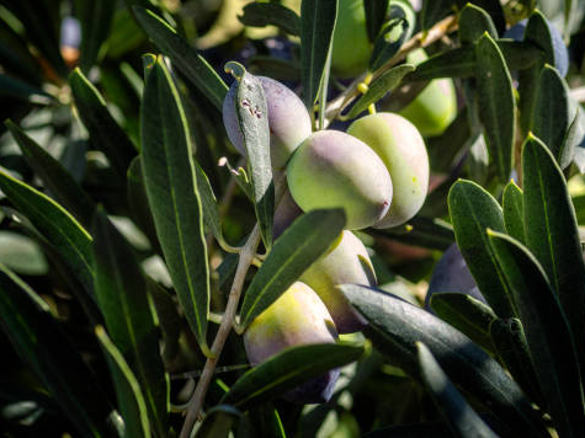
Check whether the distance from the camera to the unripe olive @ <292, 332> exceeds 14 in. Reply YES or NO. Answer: NO
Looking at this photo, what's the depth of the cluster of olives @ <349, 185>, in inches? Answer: roughly 7.2 in
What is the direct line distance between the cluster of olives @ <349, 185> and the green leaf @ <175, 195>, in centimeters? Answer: roughly 3.2 cm
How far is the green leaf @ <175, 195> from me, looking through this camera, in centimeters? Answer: roughly 17.6 cm
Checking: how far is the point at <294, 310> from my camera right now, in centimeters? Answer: roughly 18.6 cm
